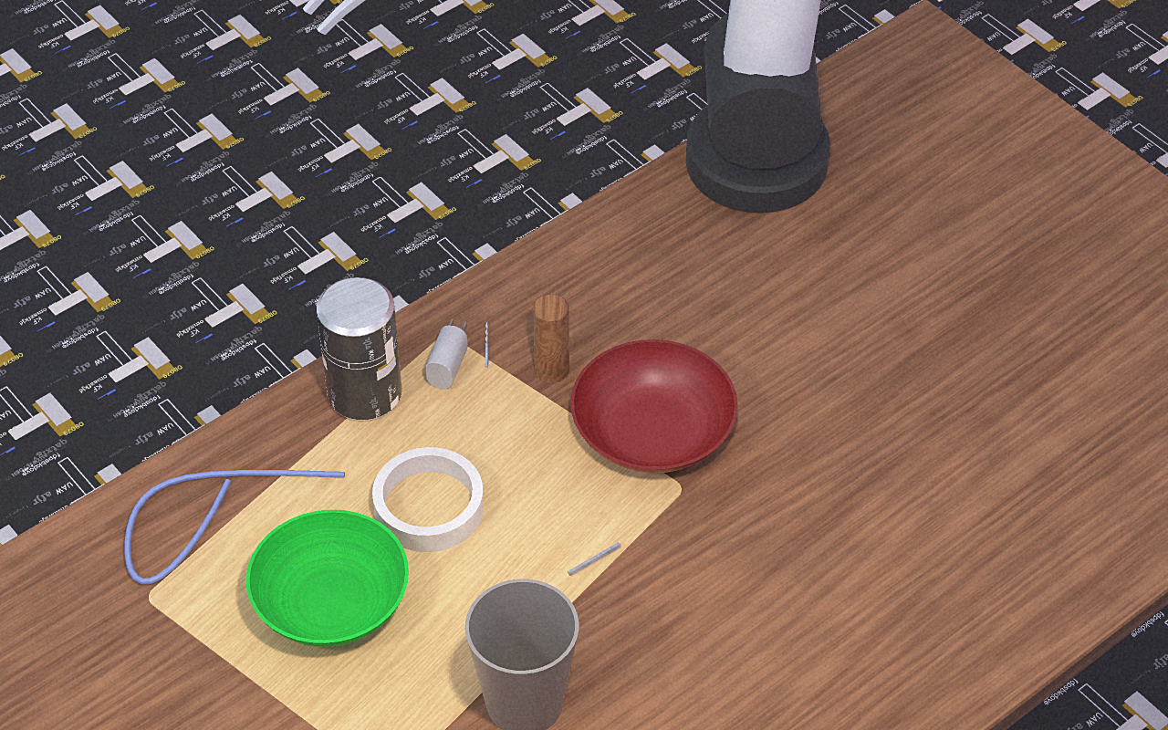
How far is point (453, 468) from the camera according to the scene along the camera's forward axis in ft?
6.806

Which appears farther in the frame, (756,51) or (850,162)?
(850,162)

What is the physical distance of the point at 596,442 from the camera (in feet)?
6.854

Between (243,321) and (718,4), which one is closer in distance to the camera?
(243,321)

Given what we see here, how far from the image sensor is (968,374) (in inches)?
85.11

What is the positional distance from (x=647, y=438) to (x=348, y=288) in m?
0.291

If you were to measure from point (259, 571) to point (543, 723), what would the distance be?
0.892 feet

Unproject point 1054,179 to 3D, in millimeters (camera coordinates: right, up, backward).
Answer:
(451, 178, -2318)

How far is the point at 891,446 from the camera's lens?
2109 mm

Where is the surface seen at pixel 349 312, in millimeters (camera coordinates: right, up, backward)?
(-199, 44, -2045)

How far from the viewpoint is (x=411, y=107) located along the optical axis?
11.520ft

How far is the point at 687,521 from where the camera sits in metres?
2.057

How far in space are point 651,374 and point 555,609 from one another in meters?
0.322

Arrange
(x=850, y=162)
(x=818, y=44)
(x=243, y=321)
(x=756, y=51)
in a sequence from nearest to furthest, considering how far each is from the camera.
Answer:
(x=756, y=51)
(x=850, y=162)
(x=243, y=321)
(x=818, y=44)

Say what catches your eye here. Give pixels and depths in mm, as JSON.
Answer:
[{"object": "bowl", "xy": [327, 578], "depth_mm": 2013}, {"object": "cylinder", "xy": [551, 338], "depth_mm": 2107}]

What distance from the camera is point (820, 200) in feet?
7.548

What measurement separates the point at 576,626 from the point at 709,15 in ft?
6.343

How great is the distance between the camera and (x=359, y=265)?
331.2cm
